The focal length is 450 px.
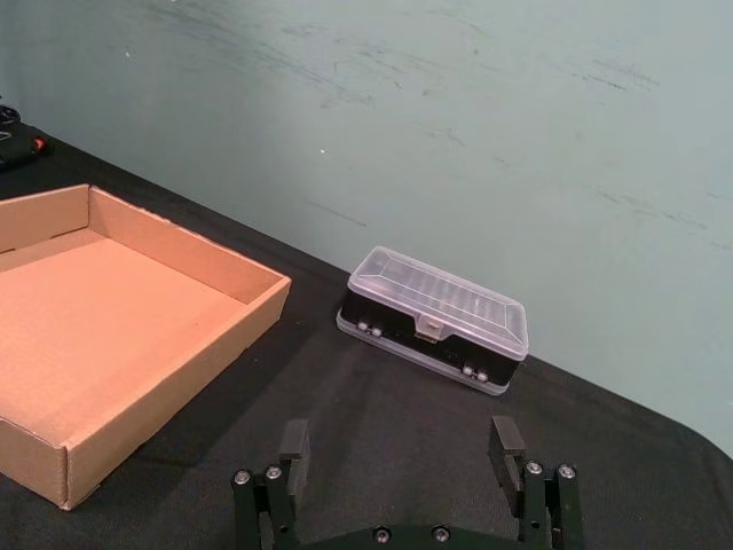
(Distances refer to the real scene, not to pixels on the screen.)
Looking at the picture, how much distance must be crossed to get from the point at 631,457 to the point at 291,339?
0.290 meters

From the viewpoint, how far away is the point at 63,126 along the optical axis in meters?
0.900

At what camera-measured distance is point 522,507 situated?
12.6cm

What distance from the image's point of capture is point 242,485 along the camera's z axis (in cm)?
12.9

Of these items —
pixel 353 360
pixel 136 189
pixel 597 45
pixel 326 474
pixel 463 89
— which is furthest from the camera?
pixel 463 89

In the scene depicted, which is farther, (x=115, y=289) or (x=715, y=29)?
(x=715, y=29)

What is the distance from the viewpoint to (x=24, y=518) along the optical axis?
0.193 meters

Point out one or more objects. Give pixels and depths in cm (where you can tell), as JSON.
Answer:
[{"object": "tan cardboard box", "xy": [258, 317], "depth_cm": 32.0}, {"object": "clear-lidded black organiser case", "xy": [435, 317]}]

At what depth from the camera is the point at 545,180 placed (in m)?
0.629

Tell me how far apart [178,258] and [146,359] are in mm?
114

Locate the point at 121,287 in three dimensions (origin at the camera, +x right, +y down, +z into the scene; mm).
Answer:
(-184, 8, 339)

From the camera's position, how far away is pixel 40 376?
25.2 centimetres

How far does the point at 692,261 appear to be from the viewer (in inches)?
23.64

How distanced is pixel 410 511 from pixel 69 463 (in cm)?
17.4

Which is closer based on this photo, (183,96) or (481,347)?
(481,347)

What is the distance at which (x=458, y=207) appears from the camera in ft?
2.245

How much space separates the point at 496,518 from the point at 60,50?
3.393 ft

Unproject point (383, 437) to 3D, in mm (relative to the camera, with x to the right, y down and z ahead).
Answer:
(12, 106, 297)
